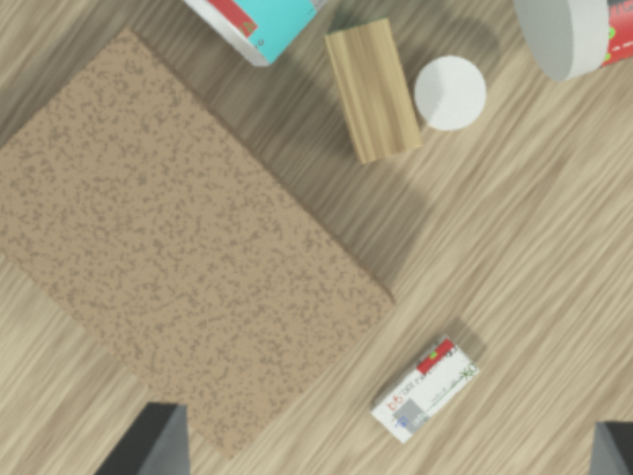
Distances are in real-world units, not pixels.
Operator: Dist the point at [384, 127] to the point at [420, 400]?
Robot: 137 mm
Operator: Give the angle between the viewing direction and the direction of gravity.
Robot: 8°
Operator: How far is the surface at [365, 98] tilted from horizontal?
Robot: 0°
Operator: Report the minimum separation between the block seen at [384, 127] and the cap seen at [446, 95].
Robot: 4 mm
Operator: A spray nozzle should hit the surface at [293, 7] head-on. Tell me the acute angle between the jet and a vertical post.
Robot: 59°
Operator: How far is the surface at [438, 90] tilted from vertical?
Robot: 90°
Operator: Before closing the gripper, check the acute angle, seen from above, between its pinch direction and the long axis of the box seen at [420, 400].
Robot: 46°
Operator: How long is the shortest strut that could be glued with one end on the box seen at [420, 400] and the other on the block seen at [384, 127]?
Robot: 94 mm
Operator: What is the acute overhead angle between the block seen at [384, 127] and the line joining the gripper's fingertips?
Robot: 72°
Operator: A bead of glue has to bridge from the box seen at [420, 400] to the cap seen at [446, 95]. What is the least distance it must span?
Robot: 101 mm
